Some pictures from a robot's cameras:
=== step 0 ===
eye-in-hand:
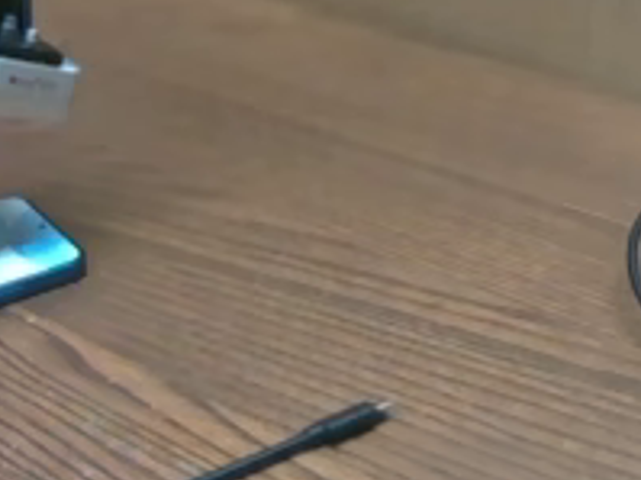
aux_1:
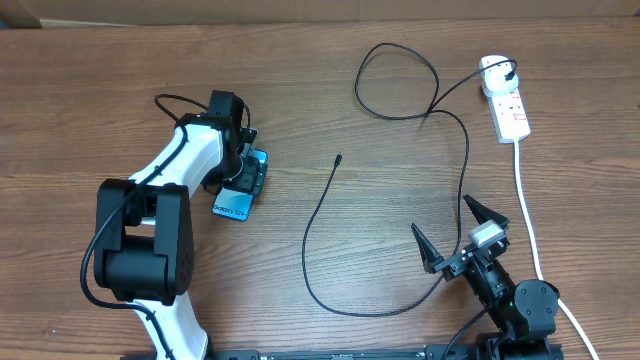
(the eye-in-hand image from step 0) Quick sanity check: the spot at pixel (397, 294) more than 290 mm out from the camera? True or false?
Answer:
true
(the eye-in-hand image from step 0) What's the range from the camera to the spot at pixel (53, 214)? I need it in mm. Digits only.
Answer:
527
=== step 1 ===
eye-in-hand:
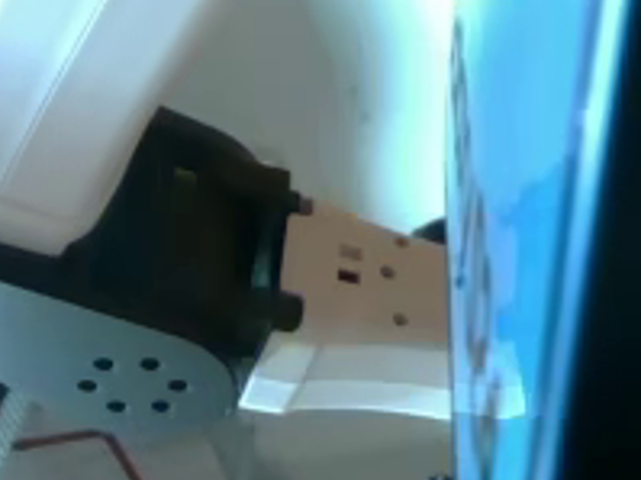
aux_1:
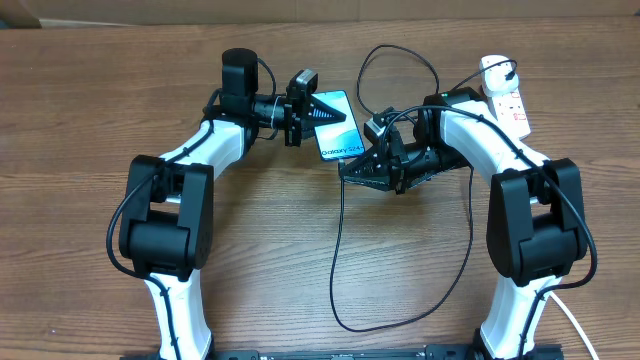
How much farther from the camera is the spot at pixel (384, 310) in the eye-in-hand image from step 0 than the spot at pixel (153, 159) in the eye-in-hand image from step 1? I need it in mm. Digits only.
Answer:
94
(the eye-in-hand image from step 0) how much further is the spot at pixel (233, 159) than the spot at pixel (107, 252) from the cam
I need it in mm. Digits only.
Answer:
80
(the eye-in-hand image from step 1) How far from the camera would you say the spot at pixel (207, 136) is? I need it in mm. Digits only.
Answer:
361
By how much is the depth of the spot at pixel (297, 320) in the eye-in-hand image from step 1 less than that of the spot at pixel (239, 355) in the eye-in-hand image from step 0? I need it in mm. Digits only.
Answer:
76
